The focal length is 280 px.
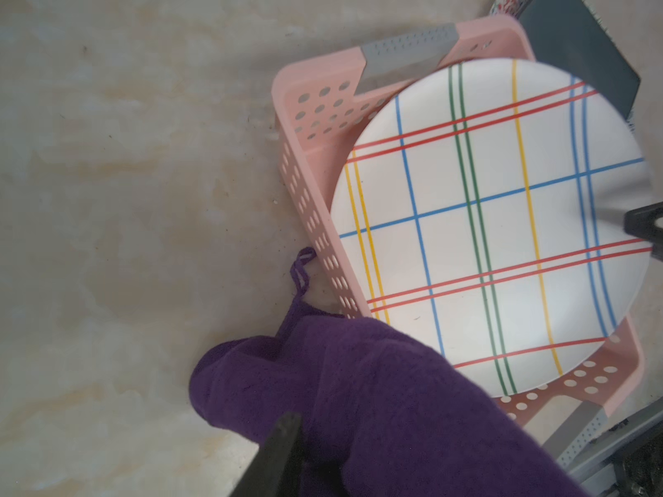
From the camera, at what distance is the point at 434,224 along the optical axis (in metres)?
0.222

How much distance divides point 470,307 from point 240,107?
9.44 inches

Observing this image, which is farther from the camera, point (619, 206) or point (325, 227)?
point (619, 206)

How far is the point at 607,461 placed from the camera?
31.3cm

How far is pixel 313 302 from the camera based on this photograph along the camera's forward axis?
227 mm

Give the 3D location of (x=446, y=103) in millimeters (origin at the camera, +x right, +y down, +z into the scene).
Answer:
(87, -103, 213)

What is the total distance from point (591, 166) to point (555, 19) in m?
0.246

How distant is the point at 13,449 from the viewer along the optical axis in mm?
165

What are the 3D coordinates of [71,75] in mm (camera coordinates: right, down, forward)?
(-175, -109, 197)

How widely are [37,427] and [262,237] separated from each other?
0.572 ft

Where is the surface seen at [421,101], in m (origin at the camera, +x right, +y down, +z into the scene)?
(0.068, -0.103, 0.213)

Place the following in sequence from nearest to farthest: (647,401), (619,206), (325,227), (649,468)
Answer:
(325,227) < (619,206) < (649,468) < (647,401)

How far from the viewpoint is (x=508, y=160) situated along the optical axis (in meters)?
0.217

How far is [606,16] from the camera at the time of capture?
39.5 centimetres

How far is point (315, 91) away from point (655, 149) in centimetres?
53.9

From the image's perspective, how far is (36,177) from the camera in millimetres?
184

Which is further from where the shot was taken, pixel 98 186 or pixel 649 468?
pixel 649 468

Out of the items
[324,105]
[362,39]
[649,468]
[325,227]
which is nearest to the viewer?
[325,227]

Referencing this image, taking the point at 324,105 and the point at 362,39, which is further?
the point at 362,39

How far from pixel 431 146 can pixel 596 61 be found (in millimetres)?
331

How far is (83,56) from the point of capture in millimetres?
201

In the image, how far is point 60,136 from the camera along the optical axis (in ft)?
0.626

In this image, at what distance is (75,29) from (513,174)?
330 millimetres
